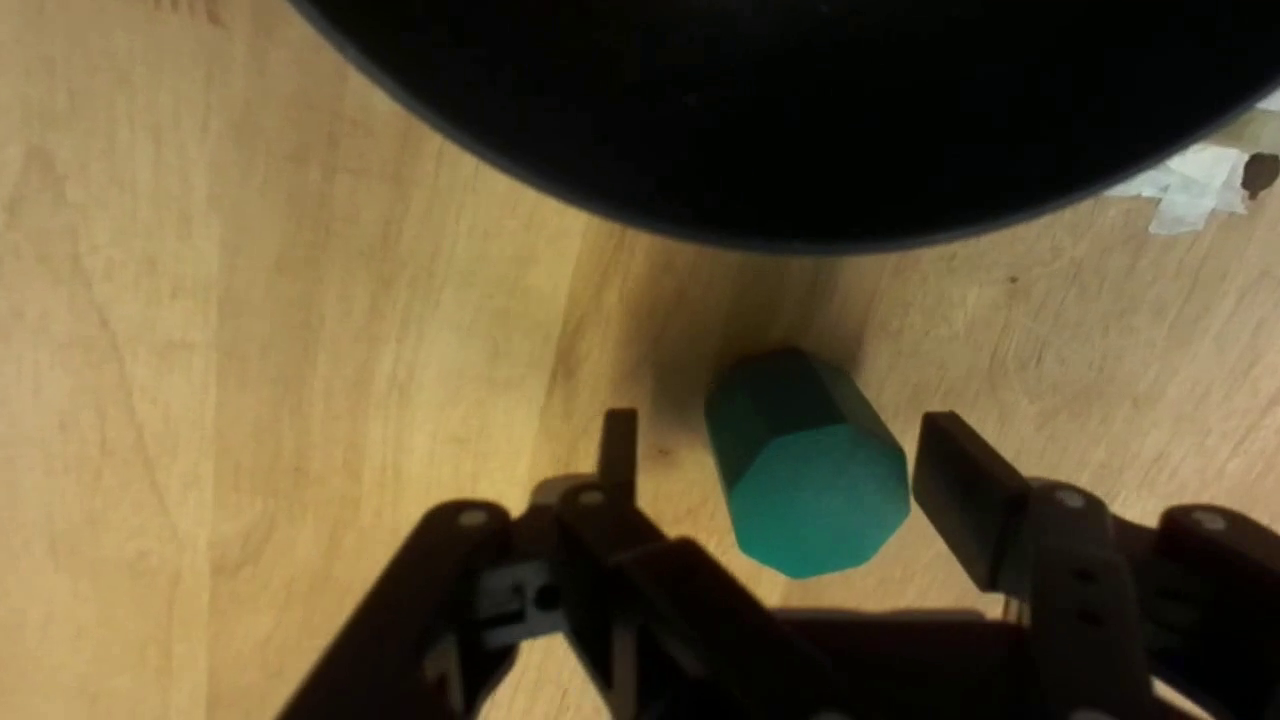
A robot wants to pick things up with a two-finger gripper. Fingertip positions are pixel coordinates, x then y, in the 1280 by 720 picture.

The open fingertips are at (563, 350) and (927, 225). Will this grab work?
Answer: No

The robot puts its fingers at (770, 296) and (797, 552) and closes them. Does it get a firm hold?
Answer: Yes

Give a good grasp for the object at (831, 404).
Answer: [[676, 481], [910, 380]]

